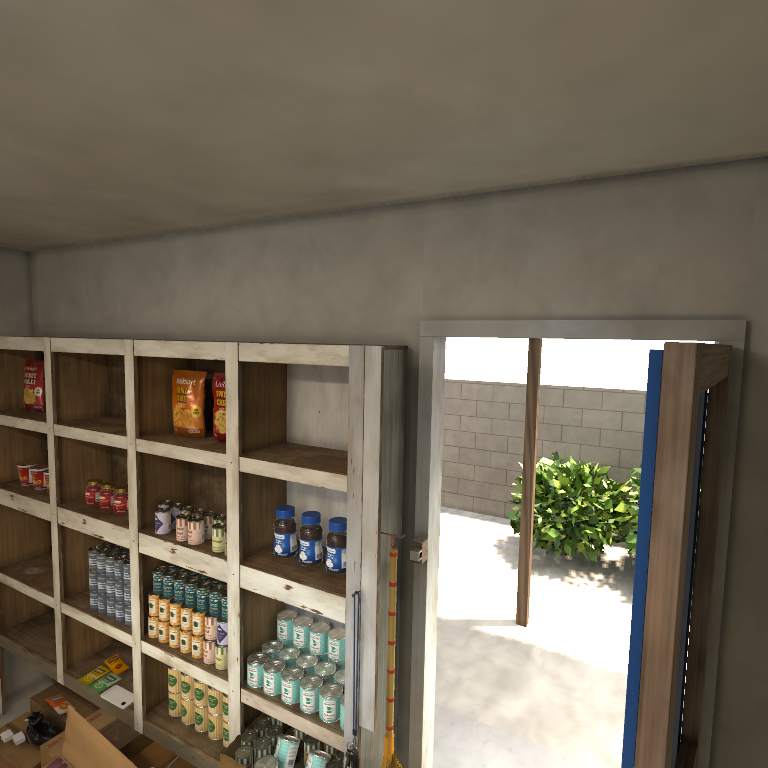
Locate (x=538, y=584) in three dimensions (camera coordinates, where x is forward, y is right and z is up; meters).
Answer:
(4.300, 1.355, -1.759)

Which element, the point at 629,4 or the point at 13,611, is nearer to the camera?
the point at 629,4

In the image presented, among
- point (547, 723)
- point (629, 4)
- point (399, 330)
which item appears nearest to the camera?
point (629, 4)

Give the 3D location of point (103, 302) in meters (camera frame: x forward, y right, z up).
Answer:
(2.331, -1.334, 0.388)

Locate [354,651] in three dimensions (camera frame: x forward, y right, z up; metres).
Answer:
(1.402, -0.084, -0.765)

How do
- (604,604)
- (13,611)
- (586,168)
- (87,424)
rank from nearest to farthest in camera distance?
(586,168) < (87,424) < (13,611) < (604,604)

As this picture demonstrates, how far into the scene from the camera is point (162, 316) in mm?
2137

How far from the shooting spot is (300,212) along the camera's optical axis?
66.74 inches

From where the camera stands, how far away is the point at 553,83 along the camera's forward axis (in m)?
0.823

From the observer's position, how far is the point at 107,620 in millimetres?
2044

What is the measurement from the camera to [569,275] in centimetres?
133.3

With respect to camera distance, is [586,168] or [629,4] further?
[586,168]

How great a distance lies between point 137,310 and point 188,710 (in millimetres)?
1675

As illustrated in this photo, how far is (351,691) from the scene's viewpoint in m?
1.440

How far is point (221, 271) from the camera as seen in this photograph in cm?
195.1

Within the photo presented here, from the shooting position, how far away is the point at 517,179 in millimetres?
1309

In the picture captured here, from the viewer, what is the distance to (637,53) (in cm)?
73.3

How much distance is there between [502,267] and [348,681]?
1293 millimetres

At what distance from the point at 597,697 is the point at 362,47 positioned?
3.479m

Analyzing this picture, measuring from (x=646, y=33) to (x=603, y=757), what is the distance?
3.088 m

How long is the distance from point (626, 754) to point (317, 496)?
1.228 meters

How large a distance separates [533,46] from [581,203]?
66.1 cm
